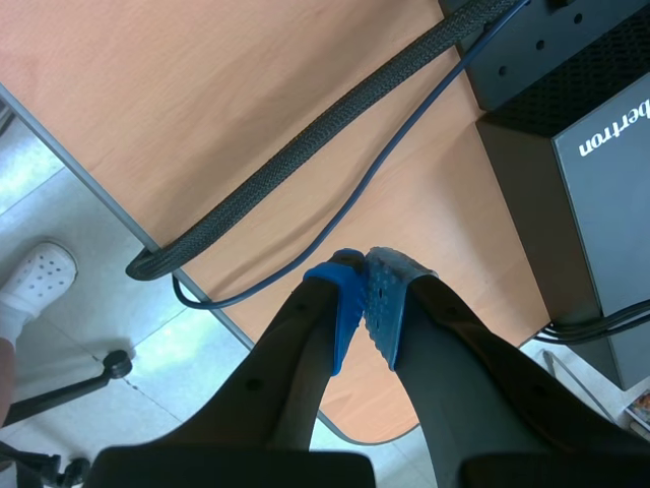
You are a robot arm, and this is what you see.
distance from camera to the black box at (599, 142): 22 cm
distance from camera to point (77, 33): 21 cm
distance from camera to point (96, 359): 103 cm
